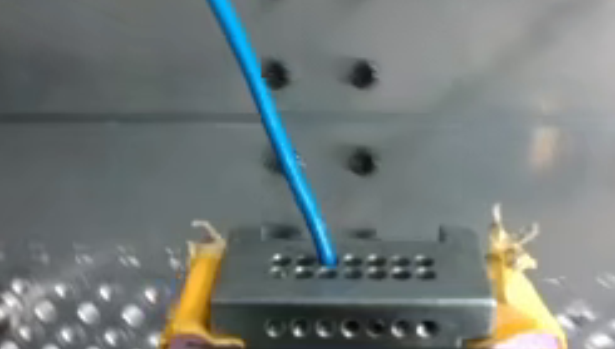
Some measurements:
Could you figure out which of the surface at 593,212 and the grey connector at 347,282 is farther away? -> The surface at 593,212
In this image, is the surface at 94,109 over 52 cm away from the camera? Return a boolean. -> False
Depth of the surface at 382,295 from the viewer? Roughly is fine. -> Roughly 11 cm
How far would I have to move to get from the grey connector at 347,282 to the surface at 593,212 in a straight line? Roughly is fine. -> Roughly 16 cm
